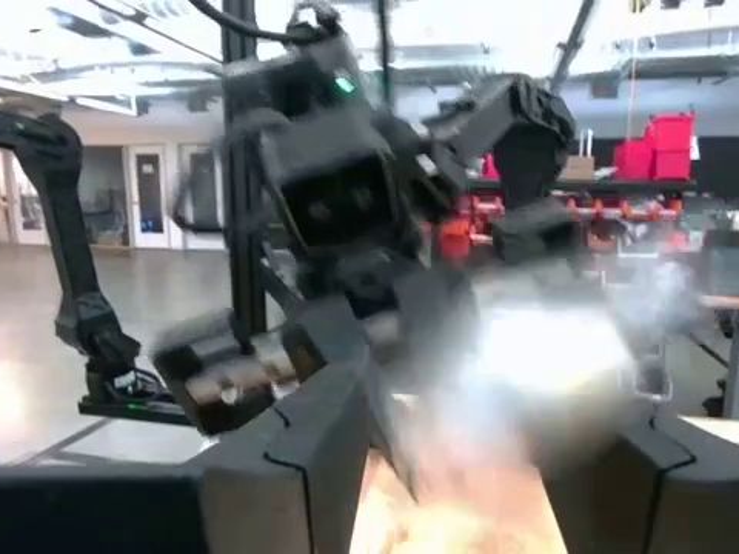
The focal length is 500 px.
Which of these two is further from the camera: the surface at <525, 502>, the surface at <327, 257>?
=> surface at <525, 502>
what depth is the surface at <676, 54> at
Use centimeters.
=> 409.3
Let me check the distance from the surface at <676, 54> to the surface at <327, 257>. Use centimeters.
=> 507.0
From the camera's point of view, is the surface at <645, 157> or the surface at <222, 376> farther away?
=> surface at <645, 157>
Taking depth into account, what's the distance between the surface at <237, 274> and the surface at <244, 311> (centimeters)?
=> 4.8
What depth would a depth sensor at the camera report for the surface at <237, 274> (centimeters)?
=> 63.8
